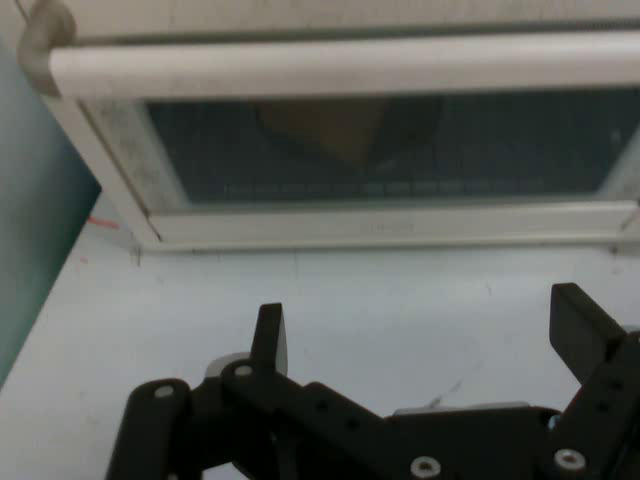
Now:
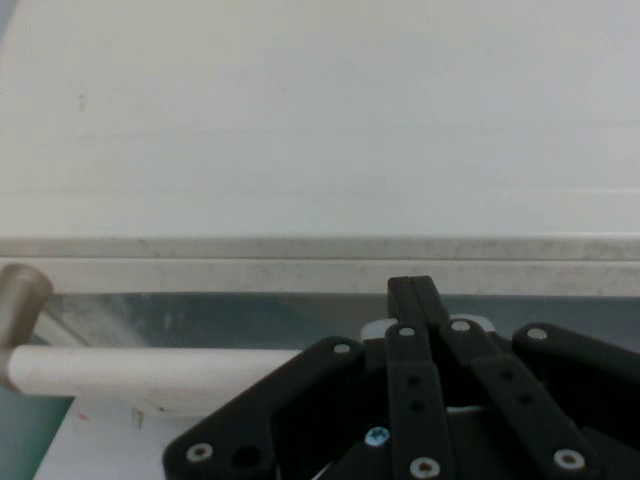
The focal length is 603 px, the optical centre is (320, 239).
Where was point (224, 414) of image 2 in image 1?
on the gripper
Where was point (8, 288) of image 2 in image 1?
[41, 15]
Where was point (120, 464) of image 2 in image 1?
[120, 296]
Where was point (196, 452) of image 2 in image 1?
on the gripper
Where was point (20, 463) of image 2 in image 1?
[23, 304]
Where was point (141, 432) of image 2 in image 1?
[138, 270]
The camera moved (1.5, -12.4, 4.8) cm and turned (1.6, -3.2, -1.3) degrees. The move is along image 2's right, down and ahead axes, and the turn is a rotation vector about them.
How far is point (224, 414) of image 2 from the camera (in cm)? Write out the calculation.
Same point in image 1: it moves with the camera, so can't triangulate
Depth by eye ≈ 11.7 cm
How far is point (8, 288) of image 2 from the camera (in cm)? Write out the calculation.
Same point in image 1: (41, 15)
Lens distortion: small
Without the rotation = (41, 15) rotated by (-1.6, 3.2, 1.3) degrees = (88, 33)
Parallax in y = 33 - 288 = -255 px
Pixels from centre = 33 - 239 = -206 px
Depth = (focal length * move down - pixels from centre * move ahead) / parallax = (603 * (-12.4) - (-206) * 4.8) / (-255) = (-7477.2 - (-988.8)) / (-255) = -6488.4 / (-255) = 25.4 cm
